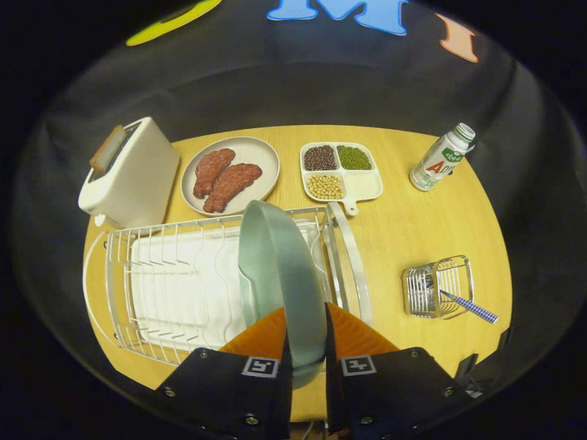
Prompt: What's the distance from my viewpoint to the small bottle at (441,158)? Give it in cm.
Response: Maybe 27.2 cm.

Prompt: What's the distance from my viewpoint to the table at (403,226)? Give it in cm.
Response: Maybe 33.7 cm.

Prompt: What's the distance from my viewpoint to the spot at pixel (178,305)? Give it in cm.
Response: Maybe 26.8 cm.

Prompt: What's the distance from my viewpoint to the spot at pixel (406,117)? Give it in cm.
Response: Maybe 49.8 cm.

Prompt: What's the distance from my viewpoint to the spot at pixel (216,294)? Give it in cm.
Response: Maybe 27.8 cm.

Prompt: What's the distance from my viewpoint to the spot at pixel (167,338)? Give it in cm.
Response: Maybe 24.2 cm.

